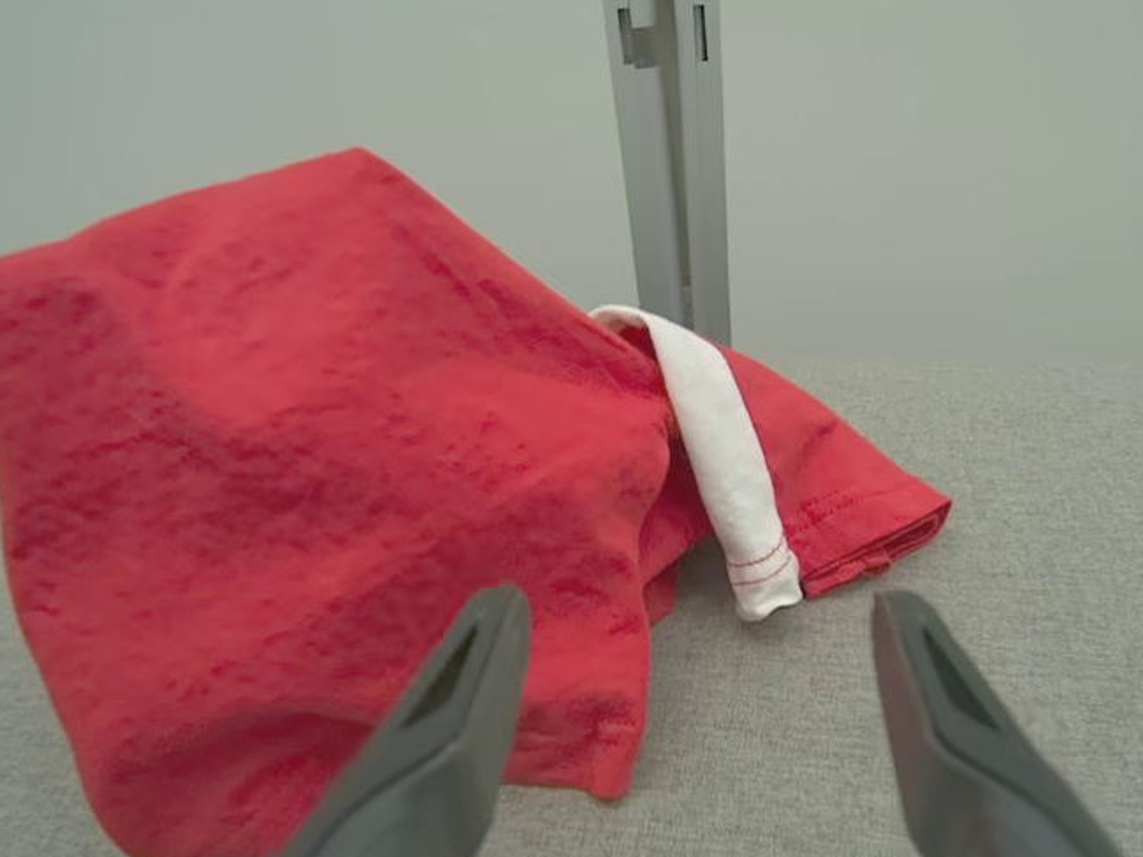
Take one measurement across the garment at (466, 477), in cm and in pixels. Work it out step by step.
Real size ≈ 20.7 cm
Edge pixels: (8, 564), (829, 409)
Size in pixels = √((829 − 8)² + (564 − 409)²) = 836 px
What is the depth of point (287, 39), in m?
0.663
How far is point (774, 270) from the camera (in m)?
0.694
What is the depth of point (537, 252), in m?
0.721
